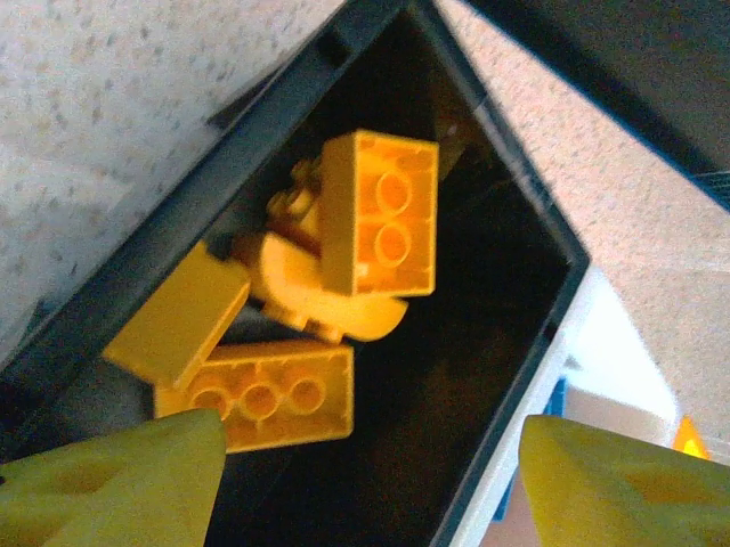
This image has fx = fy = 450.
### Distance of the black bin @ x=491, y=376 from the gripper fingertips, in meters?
approximately 0.071 m

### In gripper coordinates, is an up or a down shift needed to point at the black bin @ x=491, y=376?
down

